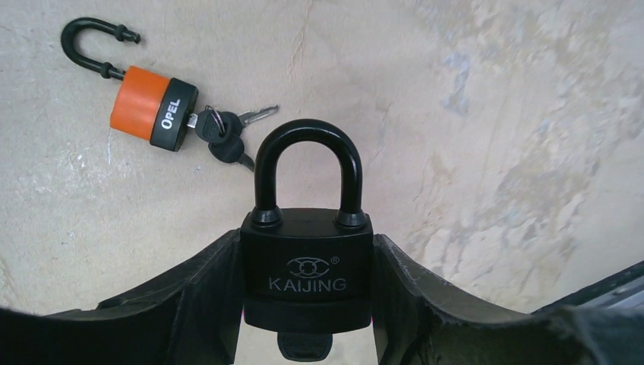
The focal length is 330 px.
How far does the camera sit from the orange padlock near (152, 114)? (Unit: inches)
Approx. 8.0 in
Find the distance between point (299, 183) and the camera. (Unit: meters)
Approx. 0.263 m
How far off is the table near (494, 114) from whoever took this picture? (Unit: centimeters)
Approx. 31.6 cm
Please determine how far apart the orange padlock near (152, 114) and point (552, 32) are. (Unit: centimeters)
Approx. 37.6 cm
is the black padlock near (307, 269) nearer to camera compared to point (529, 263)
Yes
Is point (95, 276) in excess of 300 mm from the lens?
No
